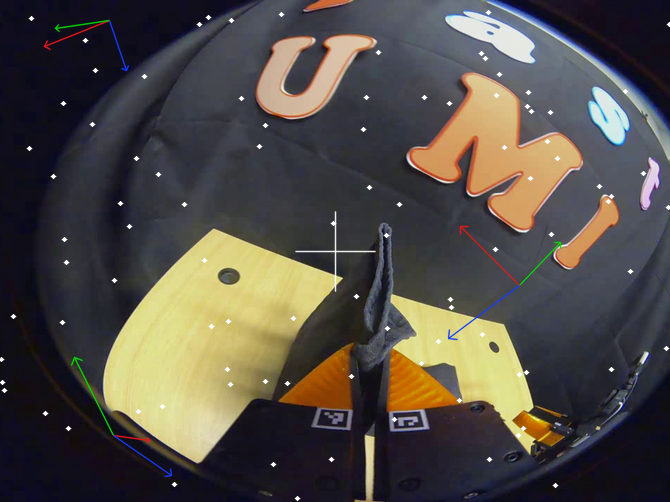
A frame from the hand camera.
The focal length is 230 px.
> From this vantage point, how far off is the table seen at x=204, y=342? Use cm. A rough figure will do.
36 centimetres
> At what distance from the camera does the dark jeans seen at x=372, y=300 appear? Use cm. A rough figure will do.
15 centimetres
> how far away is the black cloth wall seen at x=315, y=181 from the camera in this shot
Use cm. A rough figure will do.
52 centimetres
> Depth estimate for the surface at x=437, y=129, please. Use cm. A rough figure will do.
37 centimetres
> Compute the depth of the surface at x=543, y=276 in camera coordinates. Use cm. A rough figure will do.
50 centimetres
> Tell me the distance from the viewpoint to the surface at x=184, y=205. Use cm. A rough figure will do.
64 centimetres
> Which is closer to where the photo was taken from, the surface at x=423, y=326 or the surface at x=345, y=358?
the surface at x=345, y=358
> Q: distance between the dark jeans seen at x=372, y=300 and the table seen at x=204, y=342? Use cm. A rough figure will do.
40 centimetres
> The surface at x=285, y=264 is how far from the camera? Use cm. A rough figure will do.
65 centimetres
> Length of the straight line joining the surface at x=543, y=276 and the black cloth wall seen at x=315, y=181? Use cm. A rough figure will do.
79 centimetres
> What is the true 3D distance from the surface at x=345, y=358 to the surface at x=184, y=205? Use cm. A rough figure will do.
79 centimetres
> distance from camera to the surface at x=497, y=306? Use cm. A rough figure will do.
63 centimetres
